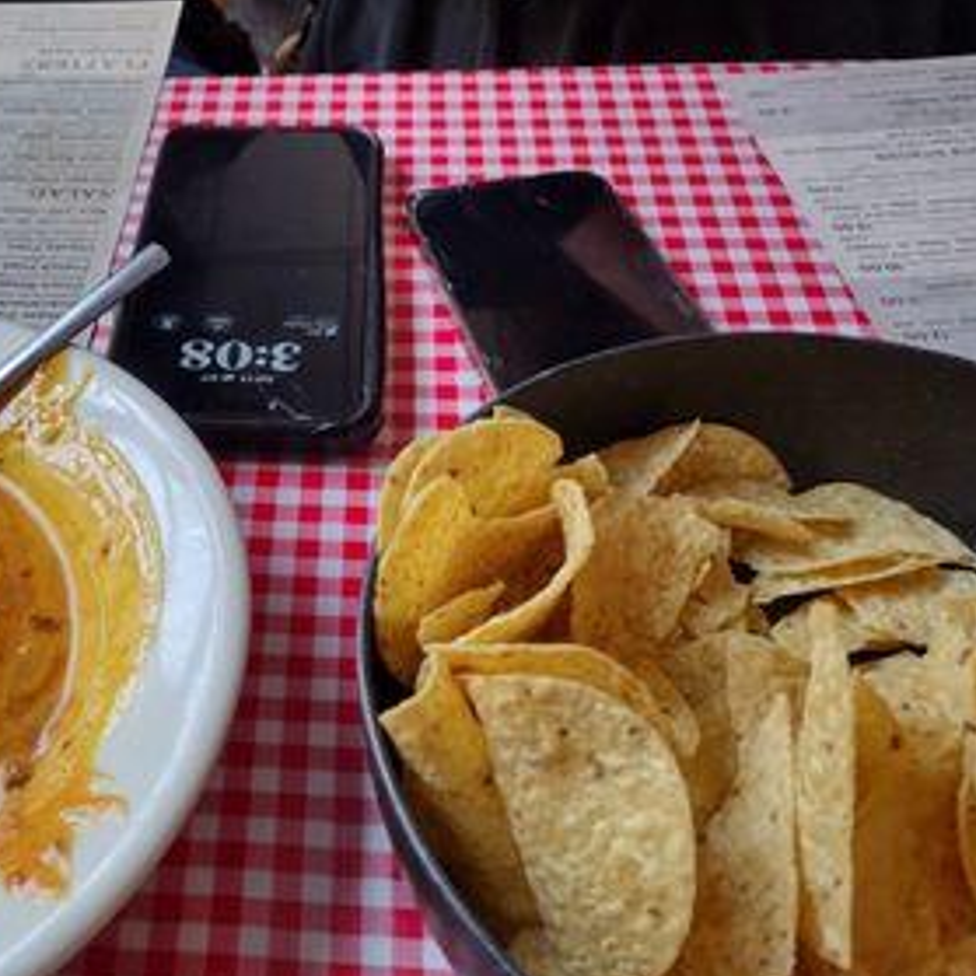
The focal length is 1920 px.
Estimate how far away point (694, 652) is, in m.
0.434
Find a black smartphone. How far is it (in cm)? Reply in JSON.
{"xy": [264, 288], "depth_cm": 59.4}
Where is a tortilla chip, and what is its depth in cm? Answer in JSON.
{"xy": [827, 792], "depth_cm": 38.0}
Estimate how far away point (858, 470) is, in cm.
48.6
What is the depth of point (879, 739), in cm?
39.2
